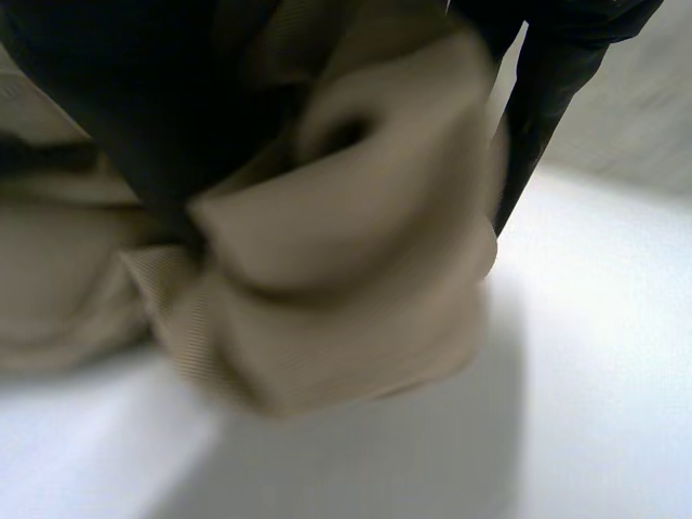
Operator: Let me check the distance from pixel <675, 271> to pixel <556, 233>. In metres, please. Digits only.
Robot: 0.094
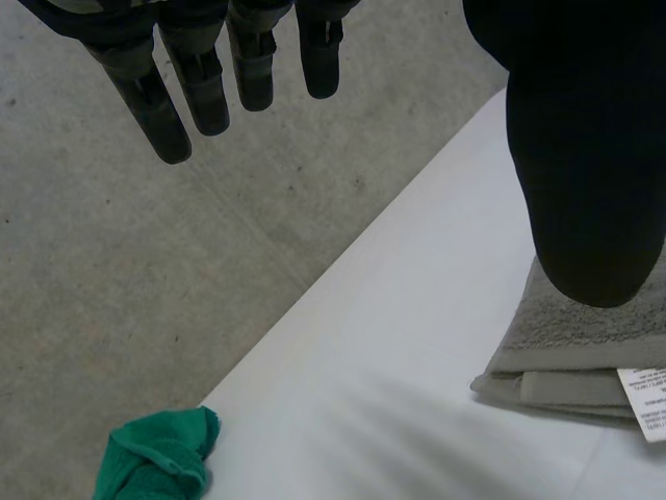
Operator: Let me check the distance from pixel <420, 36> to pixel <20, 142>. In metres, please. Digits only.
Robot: 0.747
